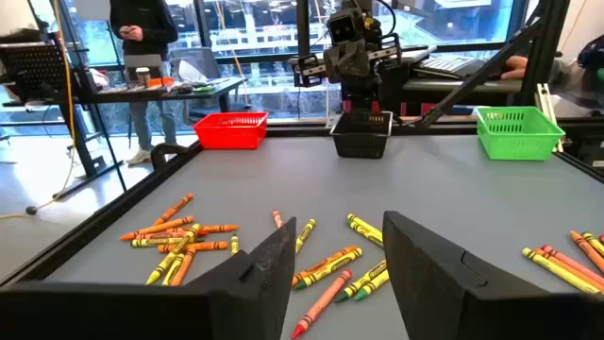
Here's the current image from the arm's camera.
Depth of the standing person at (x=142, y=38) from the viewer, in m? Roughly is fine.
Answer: 2.45 metres.
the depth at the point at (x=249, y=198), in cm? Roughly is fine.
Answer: 48 centimetres.
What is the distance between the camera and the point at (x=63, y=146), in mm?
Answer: 3314 millimetres.
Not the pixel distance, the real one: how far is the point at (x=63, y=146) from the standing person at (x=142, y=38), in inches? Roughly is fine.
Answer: 70 inches.
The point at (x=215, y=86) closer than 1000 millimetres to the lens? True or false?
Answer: False.
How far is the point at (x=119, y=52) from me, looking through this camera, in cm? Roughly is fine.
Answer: 300 centimetres.
